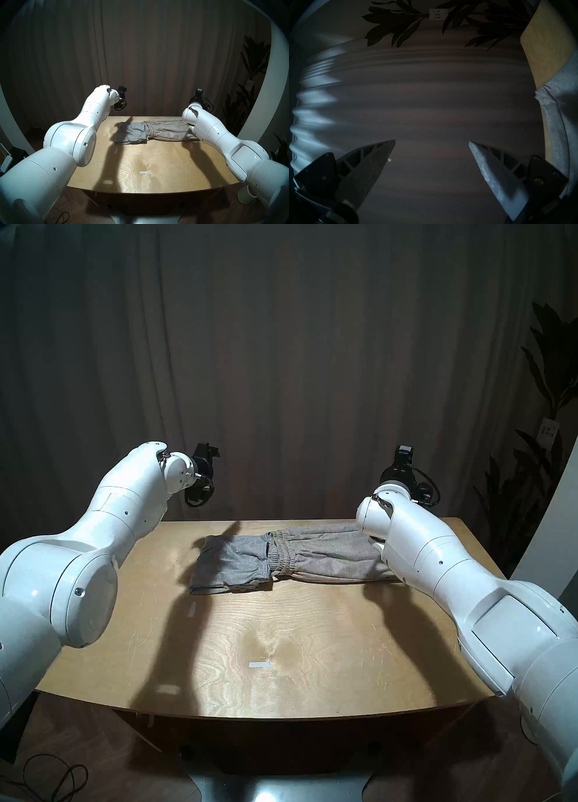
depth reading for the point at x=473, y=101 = 75 centimeters
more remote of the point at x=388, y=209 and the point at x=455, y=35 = the point at x=455, y=35
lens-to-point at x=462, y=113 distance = 73 centimeters
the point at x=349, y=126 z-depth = 79 centimeters
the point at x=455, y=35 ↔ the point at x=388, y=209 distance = 145 centimeters
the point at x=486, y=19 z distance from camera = 64 centimeters
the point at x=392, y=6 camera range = 62 centimeters
